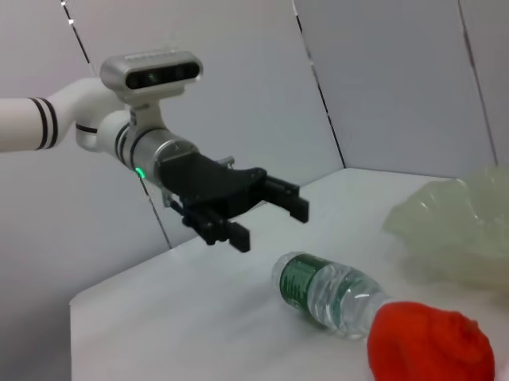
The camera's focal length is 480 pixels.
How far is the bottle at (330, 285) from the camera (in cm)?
45.6
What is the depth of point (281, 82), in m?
0.97
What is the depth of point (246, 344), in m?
0.51
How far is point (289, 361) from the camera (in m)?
0.46
